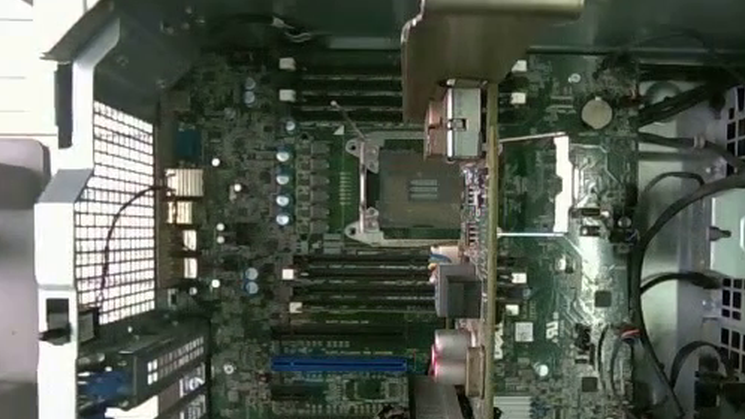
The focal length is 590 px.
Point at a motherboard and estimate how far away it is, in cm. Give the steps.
Position in the image: (323, 214)
Edges: (186, 266), (624, 273)
Span in pixels = sqrt((624 - 186)^2 + (273 - 266)^2) = 438 px
Real span ≈ 28.9 cm
Distance = focal length * real span / span in pixels = 590 * 28.9 / 438 = 38.9 cm
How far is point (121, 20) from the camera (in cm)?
25.6
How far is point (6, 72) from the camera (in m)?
0.406
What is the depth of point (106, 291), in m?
0.298
